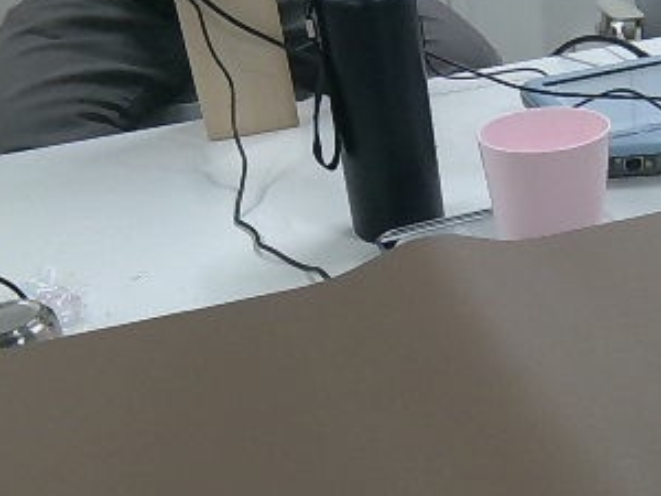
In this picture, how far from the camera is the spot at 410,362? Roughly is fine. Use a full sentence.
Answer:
From where the picture was taken, the spot at 410,362 is about 401 mm away.
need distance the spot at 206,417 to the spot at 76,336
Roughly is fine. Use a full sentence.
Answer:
The straight-line distance between the spot at 206,417 and the spot at 76,336 is 109 mm.
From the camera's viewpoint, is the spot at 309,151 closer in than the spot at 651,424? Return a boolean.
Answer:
false
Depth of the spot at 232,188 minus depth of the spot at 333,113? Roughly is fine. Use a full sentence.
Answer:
The difference in camera distance, the spot at 232,188 minus the spot at 333,113, is 189 mm.
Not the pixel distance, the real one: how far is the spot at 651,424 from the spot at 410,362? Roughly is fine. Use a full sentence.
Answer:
The actual distance between the spot at 651,424 and the spot at 410,362 is close to 102 mm.
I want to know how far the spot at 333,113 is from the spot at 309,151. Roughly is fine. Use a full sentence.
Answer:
Measured point to point, the spot at 333,113 and the spot at 309,151 are 254 mm apart.
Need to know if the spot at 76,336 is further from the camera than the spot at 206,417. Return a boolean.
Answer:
true
